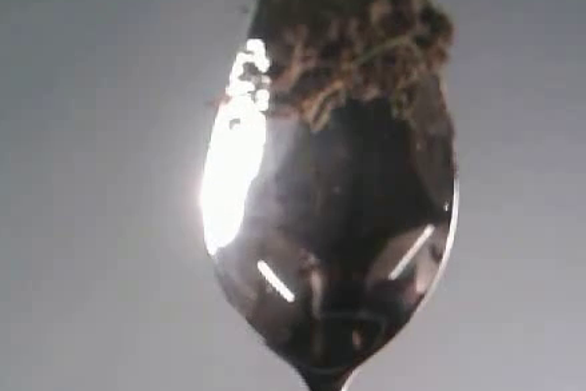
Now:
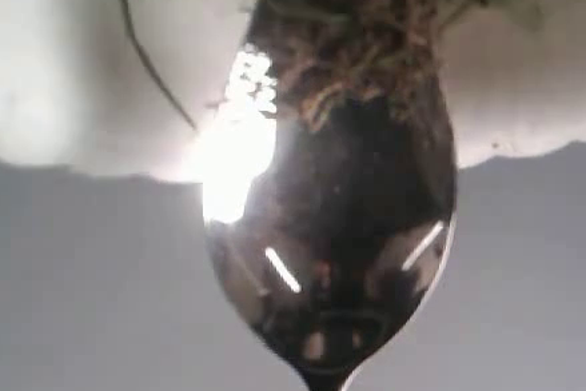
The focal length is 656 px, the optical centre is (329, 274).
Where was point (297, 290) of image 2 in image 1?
moved
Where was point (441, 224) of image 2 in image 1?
moved
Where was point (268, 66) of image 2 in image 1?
moved
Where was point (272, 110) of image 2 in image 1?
moved
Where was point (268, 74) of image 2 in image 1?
moved
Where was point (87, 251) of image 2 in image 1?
[119, 189]
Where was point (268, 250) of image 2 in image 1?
moved
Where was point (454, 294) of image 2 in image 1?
[484, 212]
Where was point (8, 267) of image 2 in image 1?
[41, 208]
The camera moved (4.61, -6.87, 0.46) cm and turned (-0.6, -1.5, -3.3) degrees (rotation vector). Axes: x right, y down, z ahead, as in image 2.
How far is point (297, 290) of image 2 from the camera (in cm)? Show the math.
In image 1: it moved, so can't triangulate
Depth ≈ 11.0 cm
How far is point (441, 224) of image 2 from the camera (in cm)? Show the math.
In image 1: it moved, so can't triangulate
Depth ≈ 11.0 cm
